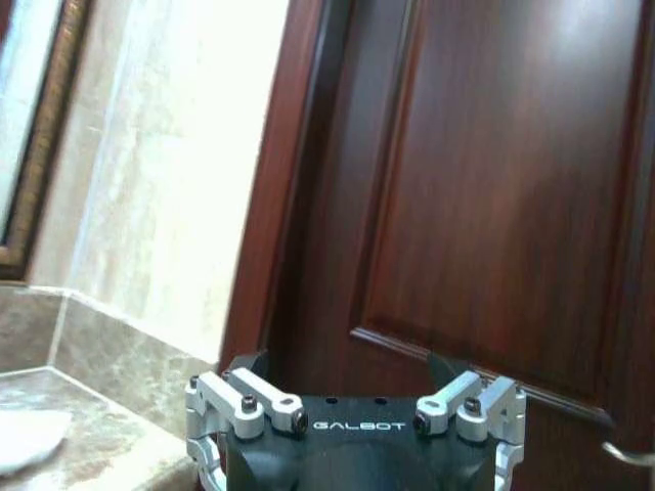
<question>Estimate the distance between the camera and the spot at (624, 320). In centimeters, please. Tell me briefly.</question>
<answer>The camera is 52.9 centimeters from the spot at (624, 320).</answer>
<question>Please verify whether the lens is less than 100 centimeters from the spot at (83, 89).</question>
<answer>yes</answer>
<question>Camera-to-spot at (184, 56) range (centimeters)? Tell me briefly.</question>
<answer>It's 69.4 centimeters away.</answer>
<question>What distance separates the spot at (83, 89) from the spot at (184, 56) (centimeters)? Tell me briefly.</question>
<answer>Straight line: 20.4 centimeters.</answer>
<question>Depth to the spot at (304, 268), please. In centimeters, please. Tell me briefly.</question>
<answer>Estimated at 66.7 centimeters.</answer>
